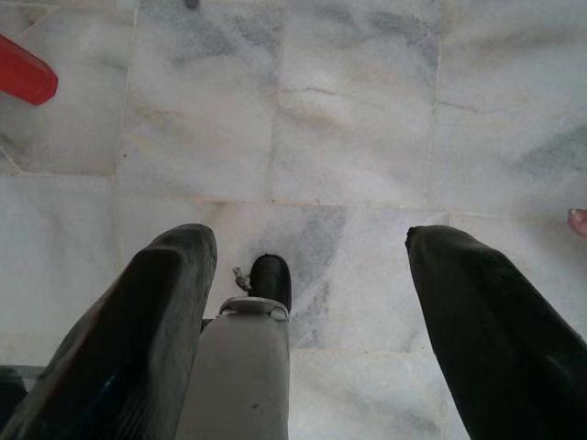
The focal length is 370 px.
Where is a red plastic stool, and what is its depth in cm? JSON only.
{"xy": [27, 78], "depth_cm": 60.8}
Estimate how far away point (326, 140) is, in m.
0.648
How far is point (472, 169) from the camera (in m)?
0.644
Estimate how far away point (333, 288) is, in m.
0.636
